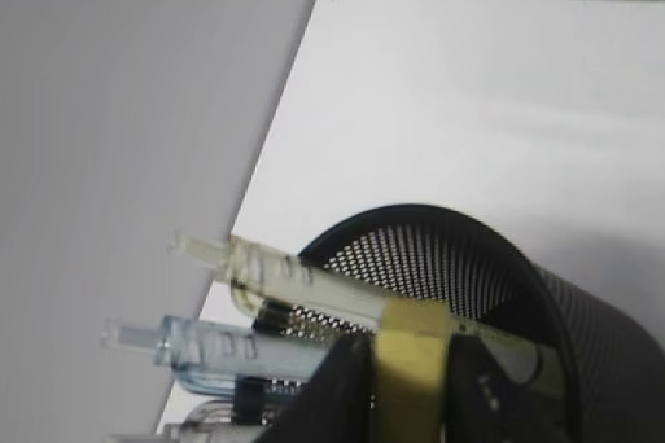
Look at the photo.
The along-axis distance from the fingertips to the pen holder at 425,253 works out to 1.4 inches.
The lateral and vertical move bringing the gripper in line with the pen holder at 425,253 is 0.2 inches right and 0.5 inches up.
